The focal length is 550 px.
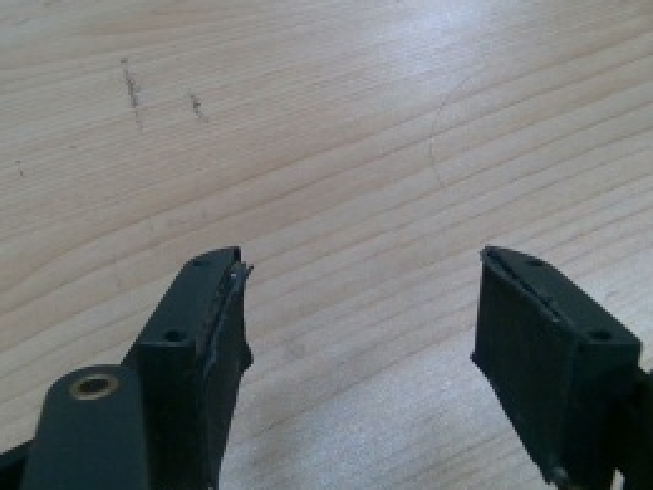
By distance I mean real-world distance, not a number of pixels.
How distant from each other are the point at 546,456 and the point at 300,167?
0.391ft

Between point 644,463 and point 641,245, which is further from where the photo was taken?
point 641,245

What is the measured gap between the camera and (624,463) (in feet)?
0.238

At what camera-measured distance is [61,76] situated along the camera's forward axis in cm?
20.7

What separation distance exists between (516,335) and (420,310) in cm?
5.8

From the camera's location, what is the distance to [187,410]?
0.071 metres

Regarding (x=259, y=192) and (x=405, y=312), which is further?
(x=259, y=192)

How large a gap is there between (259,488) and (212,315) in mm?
61

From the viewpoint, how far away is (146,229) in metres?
0.165

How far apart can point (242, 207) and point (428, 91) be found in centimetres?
7.9

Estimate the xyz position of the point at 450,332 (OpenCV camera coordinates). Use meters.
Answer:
(0.032, 0.023, 0.143)

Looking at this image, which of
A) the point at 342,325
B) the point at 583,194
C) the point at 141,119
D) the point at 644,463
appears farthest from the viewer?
the point at 141,119

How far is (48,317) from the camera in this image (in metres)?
0.149

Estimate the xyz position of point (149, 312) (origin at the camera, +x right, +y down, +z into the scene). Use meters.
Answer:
(-0.049, 0.019, 0.149)

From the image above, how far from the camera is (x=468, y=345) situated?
5.55 inches

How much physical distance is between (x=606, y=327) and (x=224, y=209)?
11.9 cm

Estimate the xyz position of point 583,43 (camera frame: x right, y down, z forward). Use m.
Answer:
(0.095, -0.074, 0.206)

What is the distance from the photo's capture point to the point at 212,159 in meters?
0.180

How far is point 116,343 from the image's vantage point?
14.4cm

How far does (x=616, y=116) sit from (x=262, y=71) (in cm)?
12.4

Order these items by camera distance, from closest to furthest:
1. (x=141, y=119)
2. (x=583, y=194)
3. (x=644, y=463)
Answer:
(x=644, y=463), (x=583, y=194), (x=141, y=119)

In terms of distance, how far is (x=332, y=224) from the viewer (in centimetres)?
16.3

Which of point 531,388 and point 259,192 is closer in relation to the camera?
point 531,388
